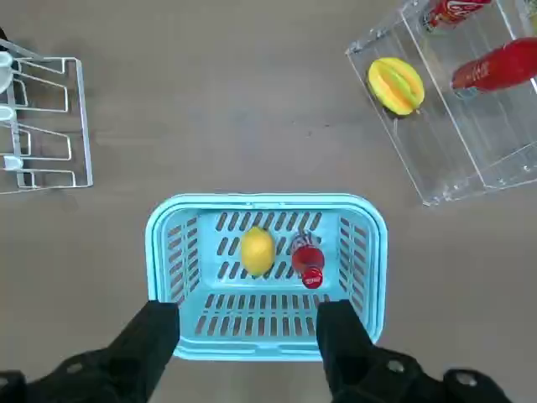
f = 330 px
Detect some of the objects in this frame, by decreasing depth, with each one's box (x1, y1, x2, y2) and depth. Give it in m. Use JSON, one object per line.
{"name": "white wire rack", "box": [0, 38, 93, 194], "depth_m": 0.593}
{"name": "white wire rack", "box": [347, 0, 537, 205], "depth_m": 0.581}
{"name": "light blue plastic basket", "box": [145, 194, 387, 361], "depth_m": 0.567}
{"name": "yellow lemon", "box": [241, 227, 275, 276], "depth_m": 0.554}
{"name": "red soda can", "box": [290, 232, 325, 289], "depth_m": 0.468}
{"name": "red bottle", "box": [451, 37, 537, 98], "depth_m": 0.371}

